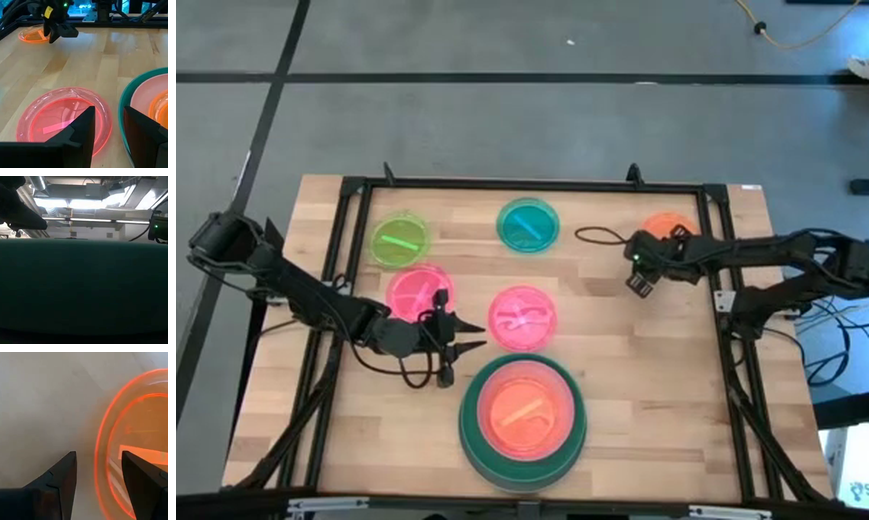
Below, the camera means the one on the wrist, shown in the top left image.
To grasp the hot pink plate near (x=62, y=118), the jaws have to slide left.
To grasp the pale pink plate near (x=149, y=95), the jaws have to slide right.
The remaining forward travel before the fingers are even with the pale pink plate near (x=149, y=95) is 14.5 cm.
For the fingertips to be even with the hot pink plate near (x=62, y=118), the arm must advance 13.9 cm.
